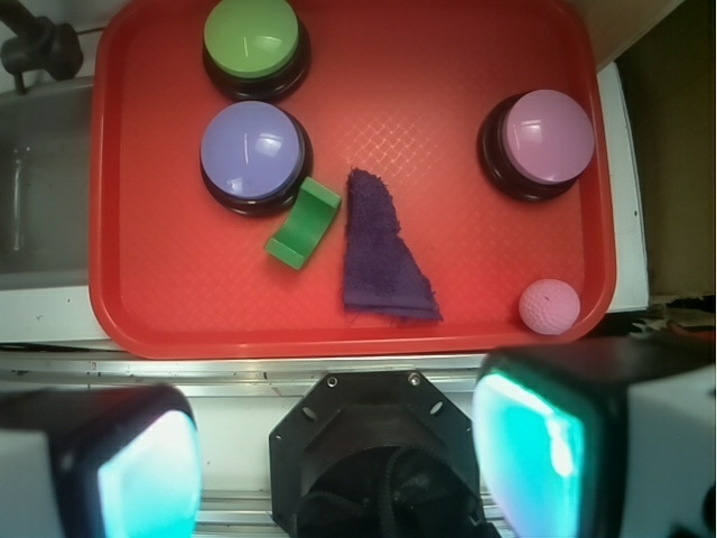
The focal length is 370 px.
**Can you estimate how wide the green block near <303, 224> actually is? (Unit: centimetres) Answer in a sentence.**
A grasp on the green block near <303, 224> requires a jaw opening of about 3.1 cm.

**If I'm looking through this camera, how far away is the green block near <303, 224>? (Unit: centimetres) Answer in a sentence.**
The estimated depth of the green block near <303, 224> from the camera is 27.9 cm.

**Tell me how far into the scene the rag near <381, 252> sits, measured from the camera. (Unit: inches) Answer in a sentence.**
Looking through the camera, the rag near <381, 252> is about 10.9 in away.

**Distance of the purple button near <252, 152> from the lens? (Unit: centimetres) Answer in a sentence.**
From the lens, the purple button near <252, 152> is about 25.8 cm away.

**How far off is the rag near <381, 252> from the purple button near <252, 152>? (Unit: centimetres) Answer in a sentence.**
The 3D distance between the purple button near <252, 152> and the rag near <381, 252> comes to 11.7 cm.

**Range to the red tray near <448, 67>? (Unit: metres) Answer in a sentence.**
The camera is separated from the red tray near <448, 67> by 0.296 m.

